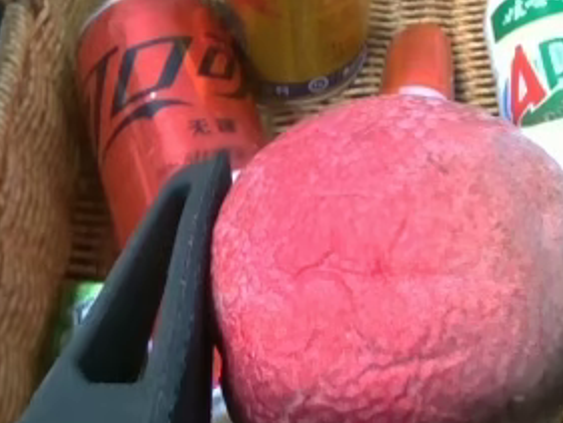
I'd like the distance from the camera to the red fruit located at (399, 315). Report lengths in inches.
3.5 in
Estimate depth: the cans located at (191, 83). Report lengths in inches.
8.4 in
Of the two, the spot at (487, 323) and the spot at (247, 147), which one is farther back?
The spot at (247, 147)
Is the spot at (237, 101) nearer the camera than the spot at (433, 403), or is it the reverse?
The spot at (433, 403)
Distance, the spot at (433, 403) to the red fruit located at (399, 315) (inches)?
0.5 in
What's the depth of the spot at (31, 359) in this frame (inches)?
8.1 in
